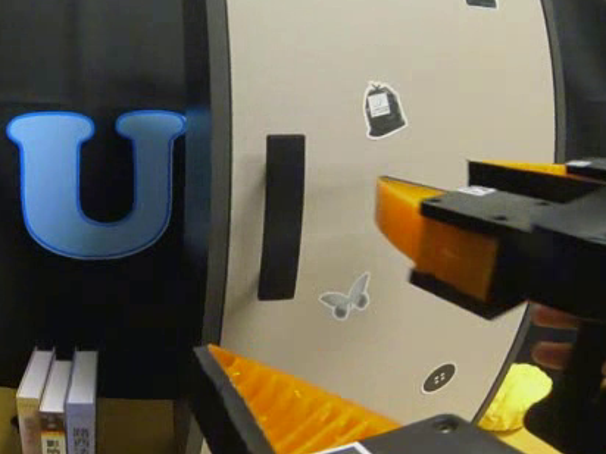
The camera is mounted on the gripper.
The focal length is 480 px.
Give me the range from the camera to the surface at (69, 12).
About 26.7 inches from the camera.

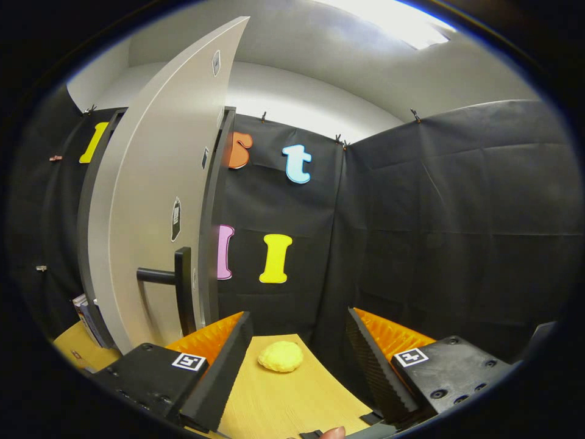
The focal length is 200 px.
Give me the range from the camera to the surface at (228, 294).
About 32.6 inches from the camera.

